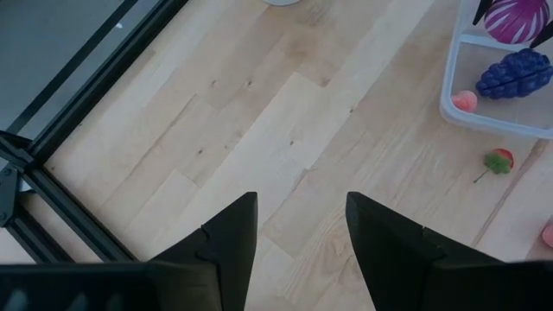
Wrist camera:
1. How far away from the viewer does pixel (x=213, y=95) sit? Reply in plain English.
Somewhere near 14.8 inches.
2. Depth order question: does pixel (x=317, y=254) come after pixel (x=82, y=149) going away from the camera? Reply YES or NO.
NO
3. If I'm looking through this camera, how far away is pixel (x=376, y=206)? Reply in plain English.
I'd say 3.5 inches.
